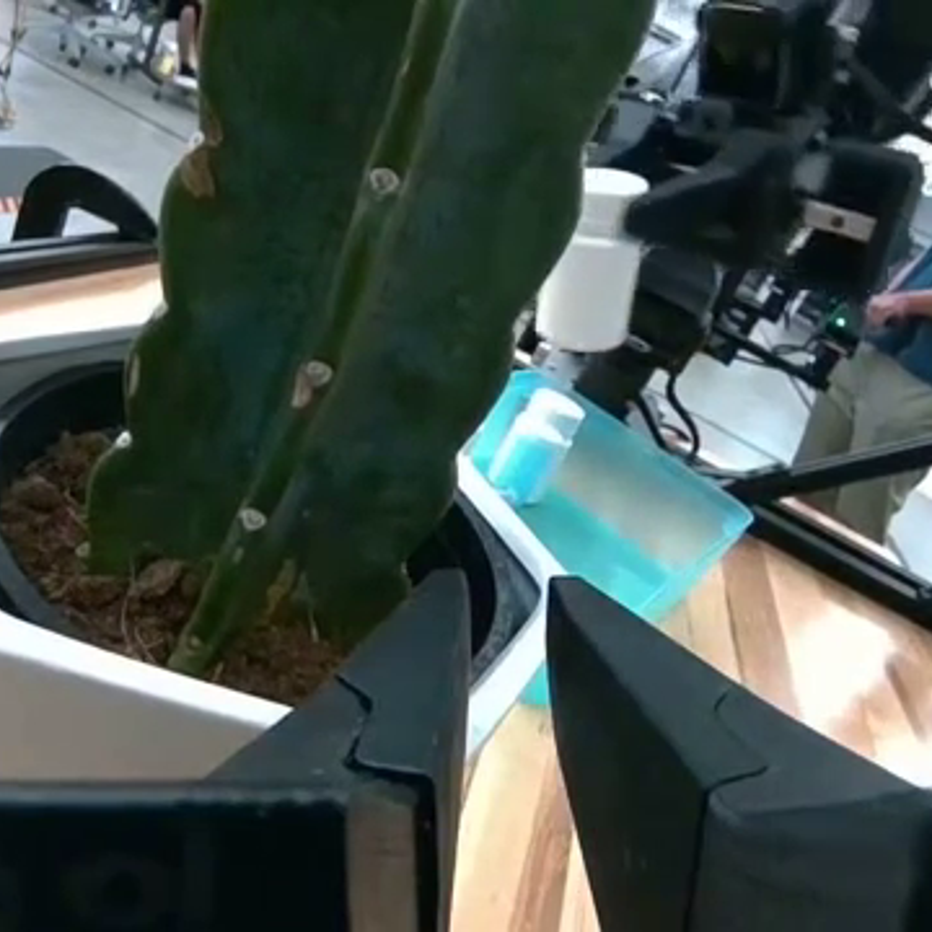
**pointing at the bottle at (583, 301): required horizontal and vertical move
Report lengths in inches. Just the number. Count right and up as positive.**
[2.0, 0.1]

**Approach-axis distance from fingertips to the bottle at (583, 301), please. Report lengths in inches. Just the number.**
10.4

